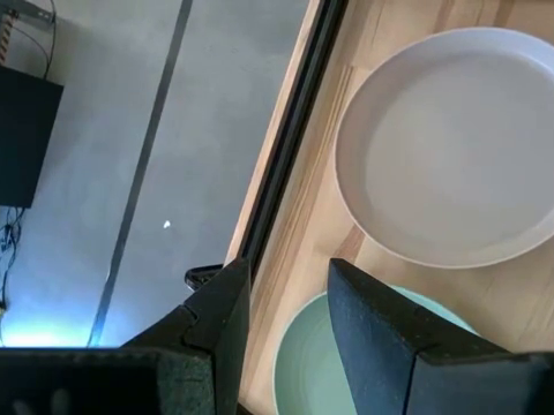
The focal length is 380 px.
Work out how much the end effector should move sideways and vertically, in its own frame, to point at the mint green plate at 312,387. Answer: right 3.9 centimetres, then down 22.4 centimetres
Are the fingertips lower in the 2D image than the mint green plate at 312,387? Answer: no
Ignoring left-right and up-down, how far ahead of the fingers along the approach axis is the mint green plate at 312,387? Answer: ~17.9 centimetres
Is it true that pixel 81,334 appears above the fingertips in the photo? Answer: no
